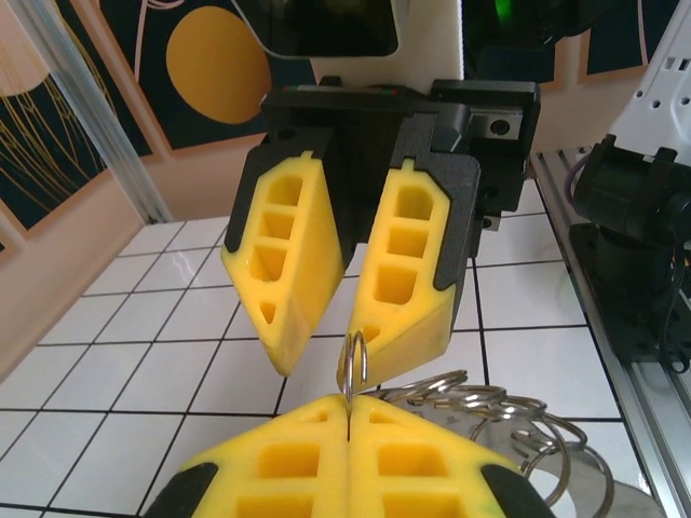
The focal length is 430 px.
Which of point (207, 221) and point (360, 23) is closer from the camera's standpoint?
point (360, 23)

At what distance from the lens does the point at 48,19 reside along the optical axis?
2.190 feet

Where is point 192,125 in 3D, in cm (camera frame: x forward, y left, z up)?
(76.1, 27.0, 24.3)

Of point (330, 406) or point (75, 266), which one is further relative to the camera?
point (75, 266)

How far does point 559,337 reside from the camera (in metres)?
0.41

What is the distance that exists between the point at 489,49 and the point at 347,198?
0.420 feet

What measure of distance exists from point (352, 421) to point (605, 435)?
0.34 metres

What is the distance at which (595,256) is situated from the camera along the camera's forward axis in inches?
18.32

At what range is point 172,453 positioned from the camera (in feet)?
1.33

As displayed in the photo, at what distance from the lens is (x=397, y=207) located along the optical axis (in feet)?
0.41

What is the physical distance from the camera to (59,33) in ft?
2.23

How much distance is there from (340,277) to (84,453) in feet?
1.37

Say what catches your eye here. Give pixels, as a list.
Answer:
- keyring (357,365)

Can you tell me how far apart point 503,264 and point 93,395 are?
1.650ft

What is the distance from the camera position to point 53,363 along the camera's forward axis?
55.6 centimetres

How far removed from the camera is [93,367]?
0.53 metres

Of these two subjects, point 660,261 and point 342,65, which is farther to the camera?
point 660,261

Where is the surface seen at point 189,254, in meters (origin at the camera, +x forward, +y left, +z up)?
(0.695, 0.251, 0.012)
